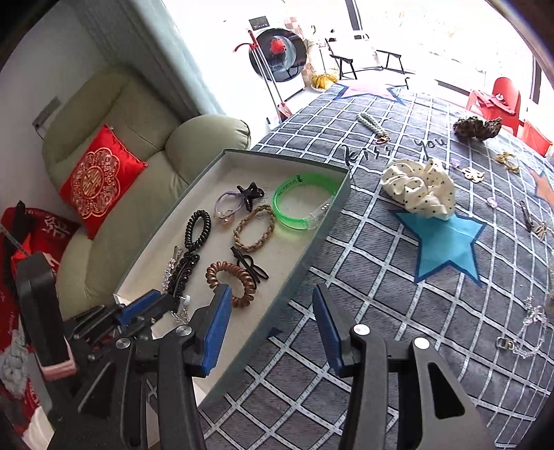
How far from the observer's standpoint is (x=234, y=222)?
0.883 ft

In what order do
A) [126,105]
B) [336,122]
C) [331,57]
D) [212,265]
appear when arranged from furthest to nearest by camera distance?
[331,57] → [126,105] → [336,122] → [212,265]

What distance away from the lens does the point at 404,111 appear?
0.994 ft

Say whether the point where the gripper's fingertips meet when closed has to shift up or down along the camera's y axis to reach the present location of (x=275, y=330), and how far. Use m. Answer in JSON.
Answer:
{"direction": "down", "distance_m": 0.052}

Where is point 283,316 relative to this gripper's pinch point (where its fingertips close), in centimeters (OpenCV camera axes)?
(1.1, 4.0, 6.5)

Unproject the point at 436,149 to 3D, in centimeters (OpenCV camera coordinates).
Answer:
(25.8, -13.7, 23.6)

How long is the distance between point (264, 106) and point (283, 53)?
0.626 meters

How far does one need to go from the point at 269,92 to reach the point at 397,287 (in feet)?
4.098

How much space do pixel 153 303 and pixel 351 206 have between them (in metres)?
0.240

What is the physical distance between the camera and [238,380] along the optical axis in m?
0.171

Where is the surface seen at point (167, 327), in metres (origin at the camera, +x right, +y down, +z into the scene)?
(-0.127, 0.111, 0.223)

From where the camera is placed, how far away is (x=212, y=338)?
0.076 metres

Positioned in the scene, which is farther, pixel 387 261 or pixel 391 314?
pixel 387 261

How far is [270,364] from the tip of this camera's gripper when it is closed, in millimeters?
92

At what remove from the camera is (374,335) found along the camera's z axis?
0.237ft

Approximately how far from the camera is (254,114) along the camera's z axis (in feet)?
3.600

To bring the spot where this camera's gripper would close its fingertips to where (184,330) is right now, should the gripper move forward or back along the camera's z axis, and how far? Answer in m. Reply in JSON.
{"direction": "back", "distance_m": 0.053}

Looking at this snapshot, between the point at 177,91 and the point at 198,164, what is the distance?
531 mm

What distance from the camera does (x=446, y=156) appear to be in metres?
0.223

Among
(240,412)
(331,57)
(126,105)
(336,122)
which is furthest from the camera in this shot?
(331,57)

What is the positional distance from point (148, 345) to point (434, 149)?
391 mm

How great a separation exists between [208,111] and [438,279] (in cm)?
98.3

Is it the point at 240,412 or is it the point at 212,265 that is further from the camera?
the point at 212,265

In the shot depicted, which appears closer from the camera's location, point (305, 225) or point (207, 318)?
point (207, 318)

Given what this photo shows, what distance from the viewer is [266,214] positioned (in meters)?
0.260

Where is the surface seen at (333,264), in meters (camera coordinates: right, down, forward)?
(0.062, 0.027, 0.203)

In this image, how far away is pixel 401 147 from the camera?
25.7cm
